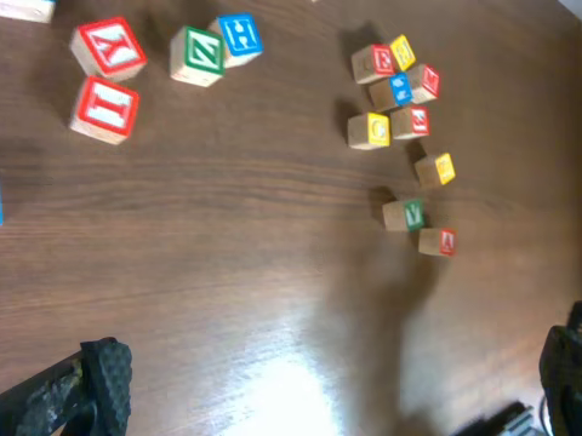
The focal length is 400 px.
Hey, is the yellow block seen at 401,49 off to the right of your fingertips?
Yes
Horizontally in the image, which side of the wooden block seen at 108,102 is the gripper on?
Right
Would carrying the yellow block seen at 401,49 to the wooden block seen at 108,102 move it farther from the camera or closer to the camera?
Closer
